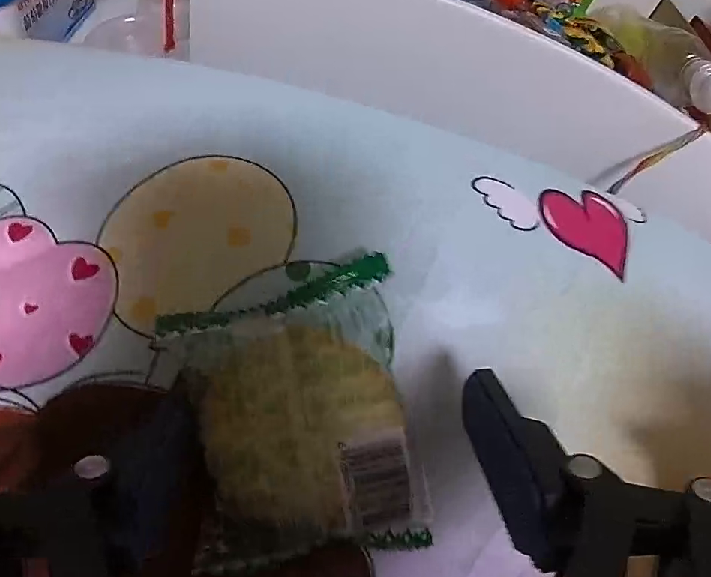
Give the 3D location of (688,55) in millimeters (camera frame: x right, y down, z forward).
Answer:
(260, -172, 252)

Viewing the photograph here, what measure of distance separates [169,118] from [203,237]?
5.3 cm

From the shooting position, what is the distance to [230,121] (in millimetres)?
155

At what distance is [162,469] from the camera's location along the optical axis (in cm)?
7.5

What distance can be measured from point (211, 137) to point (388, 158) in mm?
65

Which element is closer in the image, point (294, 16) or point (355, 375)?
point (355, 375)

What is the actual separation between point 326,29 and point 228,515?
0.193 metres

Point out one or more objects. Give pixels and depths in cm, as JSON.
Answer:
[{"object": "green-edged cake packet", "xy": [298, 418], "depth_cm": 10.2}, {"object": "desk", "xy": [486, 313], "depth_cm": 14.8}]

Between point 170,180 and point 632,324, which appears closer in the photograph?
point 170,180

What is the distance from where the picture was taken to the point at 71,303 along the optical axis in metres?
0.114

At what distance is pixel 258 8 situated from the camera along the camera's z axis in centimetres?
17.9

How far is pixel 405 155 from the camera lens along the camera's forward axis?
0.169m

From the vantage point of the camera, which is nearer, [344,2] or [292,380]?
[292,380]

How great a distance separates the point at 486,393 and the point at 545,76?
0.159 m

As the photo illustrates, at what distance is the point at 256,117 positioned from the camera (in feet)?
0.522

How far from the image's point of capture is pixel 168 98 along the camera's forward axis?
0.503 ft

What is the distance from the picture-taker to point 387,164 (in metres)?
0.165

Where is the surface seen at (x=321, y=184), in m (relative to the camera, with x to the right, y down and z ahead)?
(-0.011, -0.035, 0.153)
